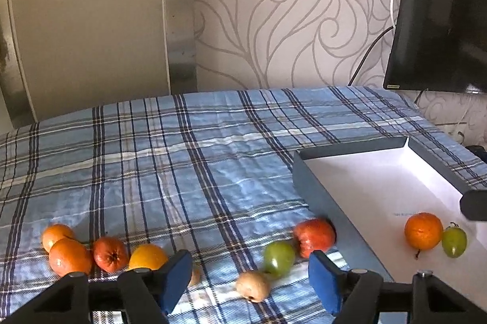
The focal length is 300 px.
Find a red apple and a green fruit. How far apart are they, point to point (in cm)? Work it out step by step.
Red apple: at (314, 234), depth ~ 24.3 cm
Green fruit: at (454, 238), depth ~ 23.1 cm
Difference in the image plane ~ 13.9 cm
Depth difference = 24.3 - 23.1 = 1.2 cm
Distance = sqrt(difference in the image plane**2 + depth difference**2) = sqrt(13.9**2 + 1.2**2) = 14.0 cm
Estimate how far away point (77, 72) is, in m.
0.449
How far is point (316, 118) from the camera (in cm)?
46.2
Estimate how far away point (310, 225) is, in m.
0.249
